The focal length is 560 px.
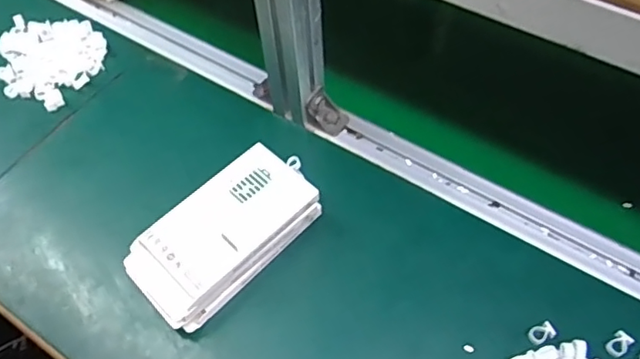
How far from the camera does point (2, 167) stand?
553mm

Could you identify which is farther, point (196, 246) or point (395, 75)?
point (395, 75)

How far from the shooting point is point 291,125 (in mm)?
567

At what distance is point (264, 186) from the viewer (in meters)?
0.478

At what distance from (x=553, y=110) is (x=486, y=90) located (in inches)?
2.64

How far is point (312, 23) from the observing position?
1.597 feet

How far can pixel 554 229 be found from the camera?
19.44 inches

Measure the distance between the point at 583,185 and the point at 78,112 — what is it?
1.637ft

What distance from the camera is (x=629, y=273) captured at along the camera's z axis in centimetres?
47.1

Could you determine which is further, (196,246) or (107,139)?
(107,139)

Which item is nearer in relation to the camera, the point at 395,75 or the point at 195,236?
the point at 195,236

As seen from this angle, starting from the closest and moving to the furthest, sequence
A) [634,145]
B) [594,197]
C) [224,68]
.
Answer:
[634,145], [594,197], [224,68]

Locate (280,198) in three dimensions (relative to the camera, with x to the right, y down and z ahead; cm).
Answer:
(-3.3, 1.6, 47.2)

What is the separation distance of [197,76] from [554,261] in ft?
1.329

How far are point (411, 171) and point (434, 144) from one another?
0.054 m

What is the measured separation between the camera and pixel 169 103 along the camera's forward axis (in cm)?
59.1

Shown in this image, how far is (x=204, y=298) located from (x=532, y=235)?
0.941 ft

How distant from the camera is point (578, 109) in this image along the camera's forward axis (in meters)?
0.426

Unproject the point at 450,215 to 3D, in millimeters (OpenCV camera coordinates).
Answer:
(119, 33, 510)

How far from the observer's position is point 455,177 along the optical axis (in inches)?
20.85

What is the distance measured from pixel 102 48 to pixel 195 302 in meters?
0.343

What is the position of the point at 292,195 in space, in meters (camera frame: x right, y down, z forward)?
(-0.023, 0.013, 0.473)

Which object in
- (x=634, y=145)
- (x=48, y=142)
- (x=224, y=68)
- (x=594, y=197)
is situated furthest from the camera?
(x=224, y=68)
